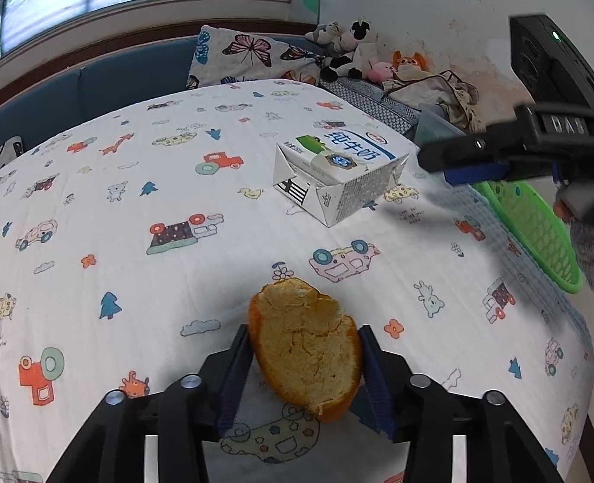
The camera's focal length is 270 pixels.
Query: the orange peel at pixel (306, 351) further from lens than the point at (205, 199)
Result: no
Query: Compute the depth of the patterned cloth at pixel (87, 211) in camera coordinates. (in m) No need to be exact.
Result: 0.17 m
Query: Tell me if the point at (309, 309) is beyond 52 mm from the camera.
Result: yes
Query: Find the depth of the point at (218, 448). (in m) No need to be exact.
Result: 0.09 m
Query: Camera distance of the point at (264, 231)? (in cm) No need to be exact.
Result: 18 cm
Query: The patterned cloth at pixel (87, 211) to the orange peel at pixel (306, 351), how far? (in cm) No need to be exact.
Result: 21 cm
